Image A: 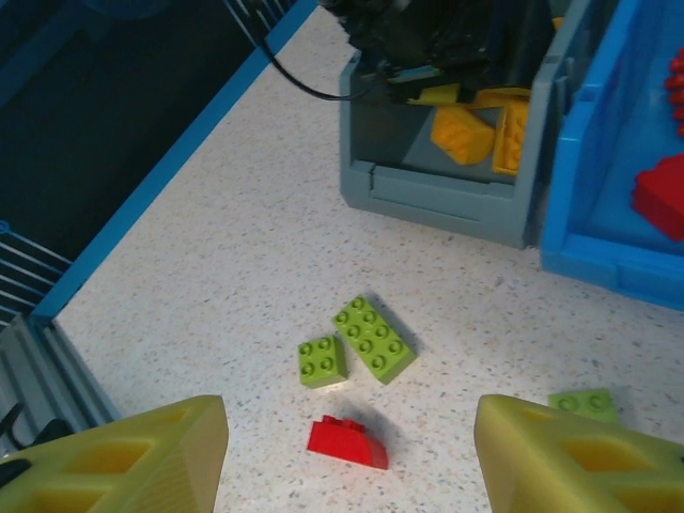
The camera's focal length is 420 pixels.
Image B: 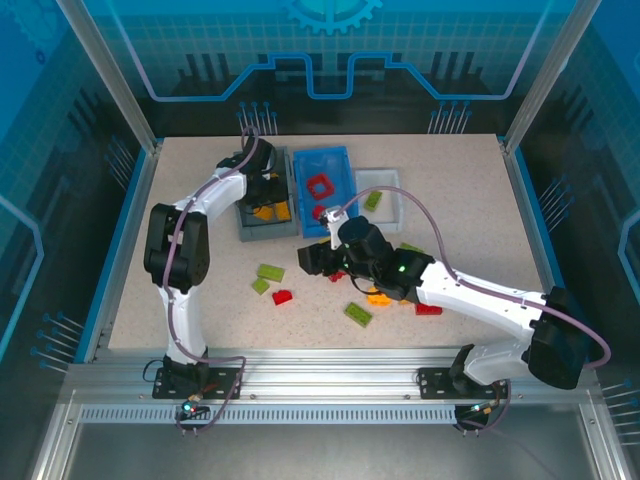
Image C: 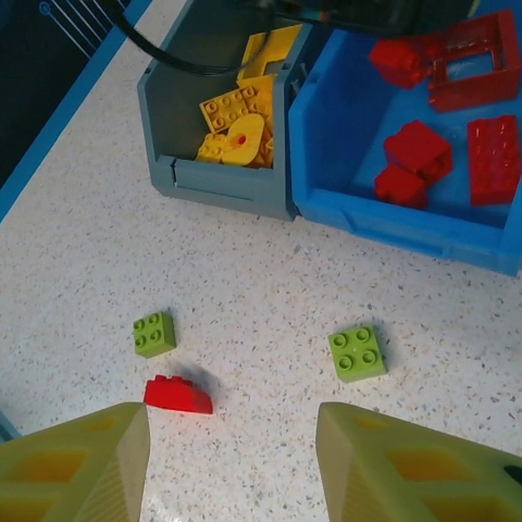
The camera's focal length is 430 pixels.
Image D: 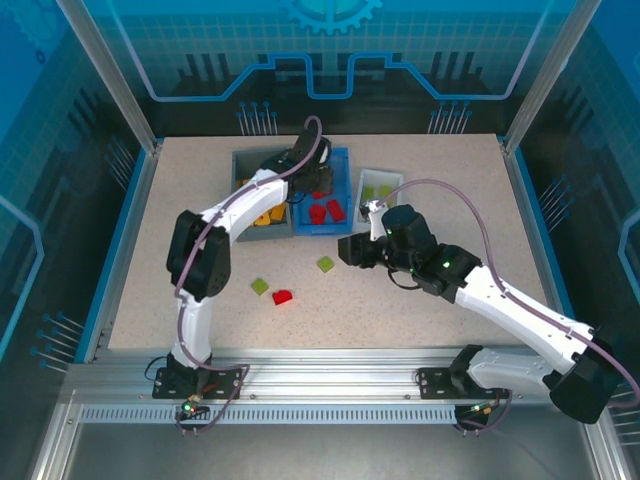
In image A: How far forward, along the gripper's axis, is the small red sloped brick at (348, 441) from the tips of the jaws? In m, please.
approximately 0.120 metres
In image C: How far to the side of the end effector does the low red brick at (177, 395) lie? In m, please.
left: 0.039 metres
